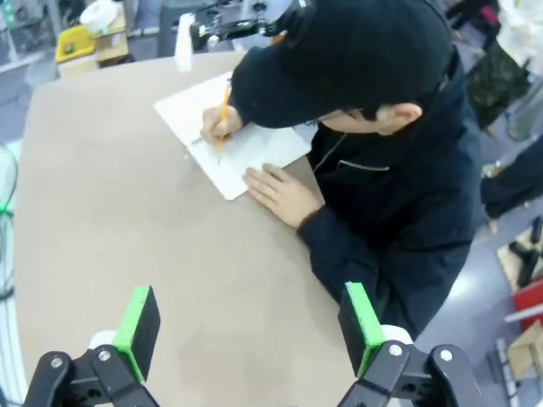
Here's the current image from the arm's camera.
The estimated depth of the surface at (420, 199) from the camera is 46.3cm.
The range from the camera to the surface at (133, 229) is 52.4cm.
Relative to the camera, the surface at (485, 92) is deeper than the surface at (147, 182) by 86.8cm.
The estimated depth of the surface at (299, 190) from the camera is 57.6cm.
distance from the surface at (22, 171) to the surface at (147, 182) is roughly 28.6cm
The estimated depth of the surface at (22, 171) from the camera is 52.8cm.
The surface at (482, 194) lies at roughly 169.3cm from the camera.
